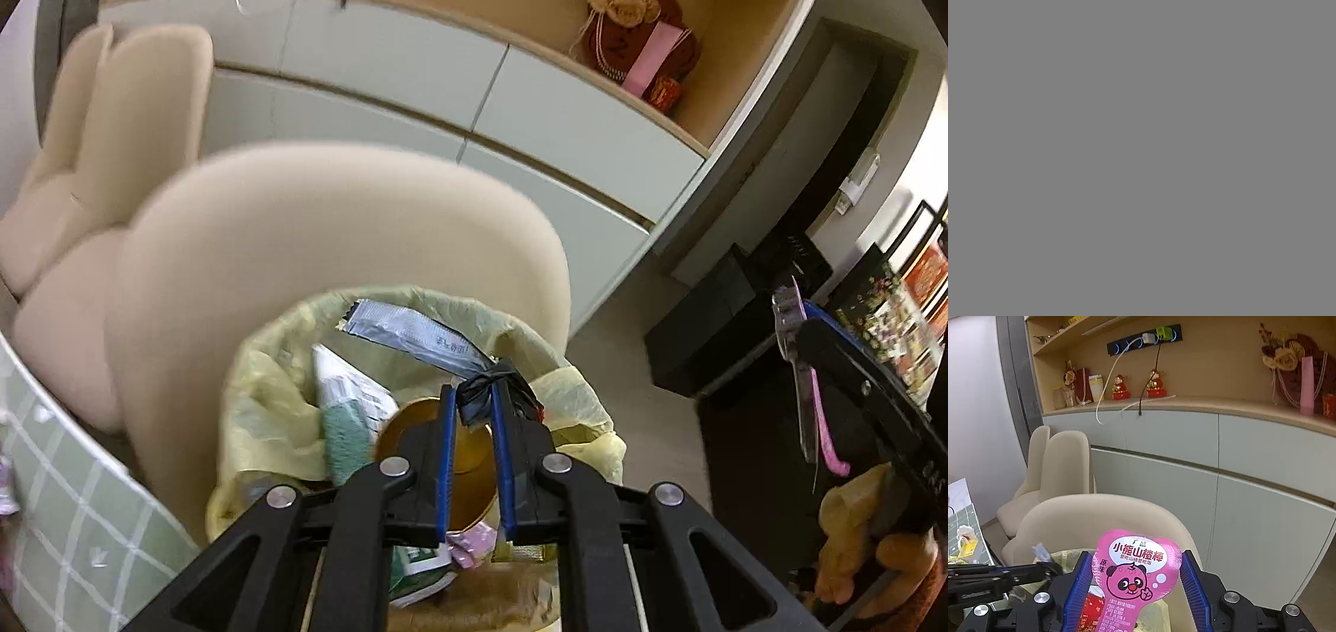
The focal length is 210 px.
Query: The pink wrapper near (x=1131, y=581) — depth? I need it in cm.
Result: Around 10.5 cm.
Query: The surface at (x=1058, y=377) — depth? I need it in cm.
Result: Around 139.0 cm.
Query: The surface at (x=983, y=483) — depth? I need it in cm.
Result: Around 182.1 cm.
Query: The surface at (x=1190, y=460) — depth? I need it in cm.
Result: Around 72.8 cm.
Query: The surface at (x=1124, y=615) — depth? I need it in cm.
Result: Around 9.0 cm.
